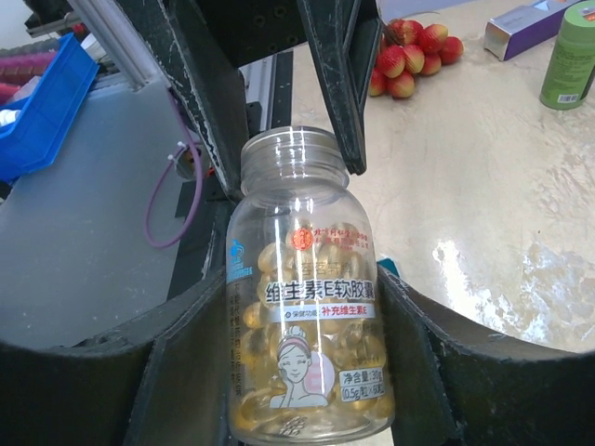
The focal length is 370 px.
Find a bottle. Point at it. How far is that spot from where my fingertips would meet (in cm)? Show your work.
Where the fingertips would meet: at (301, 272), depth ≈ 14.9 cm
Bottle: at (310, 380), depth ≈ 9.2 cm
Ahead = object depth - fingertip depth = 9.2 - 14.9 = -5.7 cm
Right of the fingertips ≈ 0.3 cm
Down from the fingertips ≈ 2.1 cm
Total distance = sqrt(ahead^2 + right^2 + down^2) = sqrt((-5.7)^2 + 0.3^2 + 2.1^2) = 6.1 cm
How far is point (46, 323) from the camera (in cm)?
47.5
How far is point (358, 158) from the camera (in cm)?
12.1
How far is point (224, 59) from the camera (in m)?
0.156
